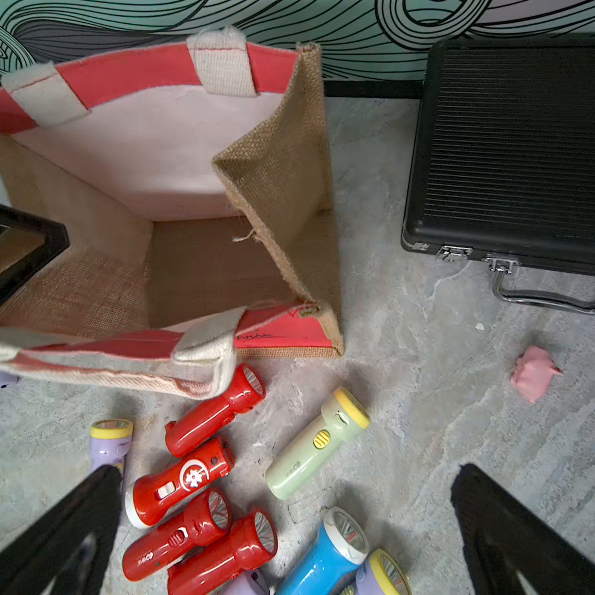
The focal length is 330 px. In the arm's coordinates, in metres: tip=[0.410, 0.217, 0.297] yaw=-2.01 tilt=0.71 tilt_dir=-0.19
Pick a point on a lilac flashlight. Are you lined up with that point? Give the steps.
Lilac flashlight: pixel (110, 432)
Spot straight below the gripper: (329, 406)
Offset right in the picture ~ -0.249 m
Offset up in the picture ~ -0.034 m
Picture right, in the arm's axes = (cos(yaw), sin(yaw)) = (cos(-2.01), sin(-2.01)) = (-0.425, -0.905)
Picture up, in the arm's axes = (-sin(yaw), cos(yaw)) = (0.905, -0.425)
Move = offset right * picture right + offset up * picture up = -0.249 * (-0.425, -0.905) + (-0.034) * (0.905, -0.425) = (0.075, 0.240) m
Target = tip + move = (0.410, 0.217) + (0.075, 0.240) = (0.485, 0.457) m
Length of the move = sqrt(0.075**2 + 0.240**2) = 0.251 m
Lined up (within 0.02 m)? 0.251 >= 0.02, so no
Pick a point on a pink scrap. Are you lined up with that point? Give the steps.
Pink scrap: pixel (536, 368)
Spot straight below the gripper: (329, 406)
Offset right in the picture ~ 0.193 m
Offset up in the picture ~ 0.036 m
Picture right, in the arm's axes = (cos(yaw), sin(yaw)) = (cos(-2.01), sin(-2.01)) = (-0.425, -0.905)
Picture up, in the arm's axes = (-sin(yaw), cos(yaw)) = (0.905, -0.425)
Move = offset right * picture right + offset up * picture up = 0.193 * (-0.425, -0.905) + 0.036 * (0.905, -0.425) = (-0.049, -0.190) m
Target = tip + move = (0.410, 0.217) + (-0.049, -0.190) = (0.361, 0.027) m
Length of the move = sqrt((-0.049)**2 + (-0.190)**2) = 0.196 m
Lined up (within 0.02 m)? 0.196 >= 0.02, so no
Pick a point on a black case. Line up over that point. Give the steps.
Black case: pixel (579, 151)
Spot straight below the gripper: (329, 406)
Offset right in the picture ~ 0.237 m
Offset up in the picture ~ 0.220 m
Picture right, in the arm's axes = (cos(yaw), sin(yaw)) = (cos(-2.01), sin(-2.01)) = (-0.425, -0.905)
Picture up, in the arm's axes = (-sin(yaw), cos(yaw)) = (0.905, -0.425)
Move = offset right * picture right + offset up * picture up = 0.237 * (-0.425, -0.905) + 0.220 * (0.905, -0.425) = (0.098, -0.308) m
Target = tip + move = (0.410, 0.217) + (0.098, -0.308) = (0.508, -0.091) m
Length of the move = sqrt(0.098**2 + (-0.308)**2) = 0.323 m
Lined up to begin with (within 0.02 m)? 0.323 >= 0.02, so no
